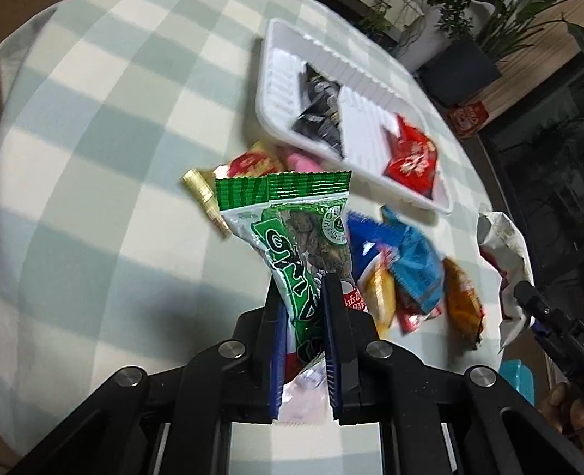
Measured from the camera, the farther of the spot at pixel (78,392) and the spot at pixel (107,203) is the spot at pixel (107,203).
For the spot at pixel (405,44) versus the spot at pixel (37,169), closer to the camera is the spot at pixel (37,169).
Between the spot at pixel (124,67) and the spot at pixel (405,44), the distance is two hundred thirty-nine centimetres.
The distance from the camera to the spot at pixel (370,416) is seven centimetres.
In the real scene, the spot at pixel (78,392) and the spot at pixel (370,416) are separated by sixteen centimetres, point to point.
